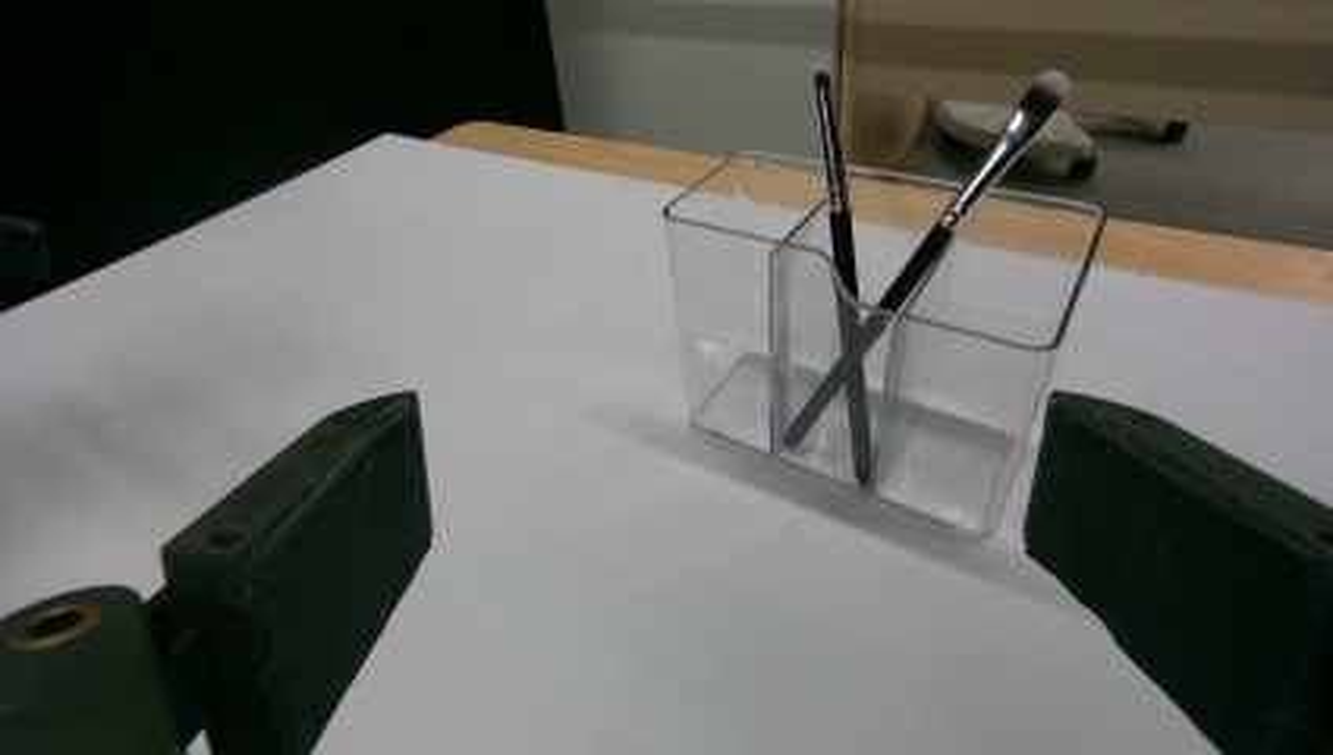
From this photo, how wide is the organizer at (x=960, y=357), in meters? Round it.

0.12

